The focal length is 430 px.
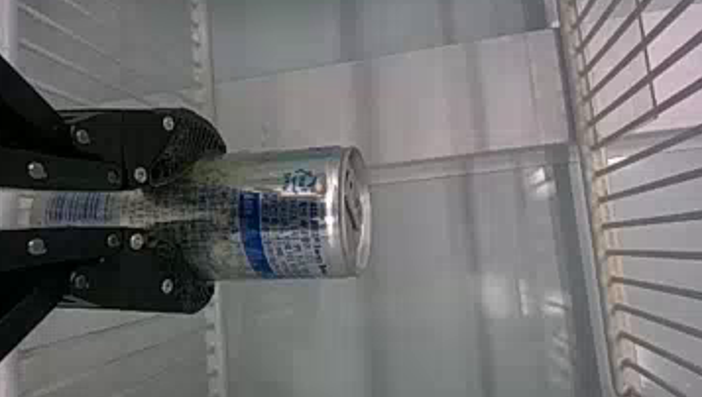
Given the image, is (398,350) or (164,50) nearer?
(398,350)

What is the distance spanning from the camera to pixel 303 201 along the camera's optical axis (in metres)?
0.155

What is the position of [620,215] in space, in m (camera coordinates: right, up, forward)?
(0.185, -0.012, 0.290)

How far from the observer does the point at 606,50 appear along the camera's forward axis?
252 millimetres

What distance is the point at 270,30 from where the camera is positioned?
359mm

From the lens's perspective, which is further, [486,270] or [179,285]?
[486,270]

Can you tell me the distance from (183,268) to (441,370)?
21.4 cm

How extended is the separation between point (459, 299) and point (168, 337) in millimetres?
228

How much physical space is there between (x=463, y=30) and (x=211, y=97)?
207 mm

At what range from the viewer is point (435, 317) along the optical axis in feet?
1.005

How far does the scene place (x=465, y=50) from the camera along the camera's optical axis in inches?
12.32

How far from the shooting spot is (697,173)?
0.175 m

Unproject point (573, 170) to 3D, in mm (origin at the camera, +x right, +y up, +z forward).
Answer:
(157, 20, 300)

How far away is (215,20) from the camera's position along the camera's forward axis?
1.211 feet

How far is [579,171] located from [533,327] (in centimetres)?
11.4

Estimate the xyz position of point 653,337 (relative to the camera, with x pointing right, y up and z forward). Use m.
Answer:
(0.200, -0.092, 0.276)

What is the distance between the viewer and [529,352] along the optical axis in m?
0.291

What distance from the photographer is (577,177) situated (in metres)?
0.300

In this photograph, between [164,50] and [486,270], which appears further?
[164,50]

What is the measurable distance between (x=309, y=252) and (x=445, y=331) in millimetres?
189

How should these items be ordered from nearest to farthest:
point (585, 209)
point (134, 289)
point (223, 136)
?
point (134, 289) → point (585, 209) → point (223, 136)

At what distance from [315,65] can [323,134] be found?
62 millimetres

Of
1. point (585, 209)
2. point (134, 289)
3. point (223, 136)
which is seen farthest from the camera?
point (223, 136)
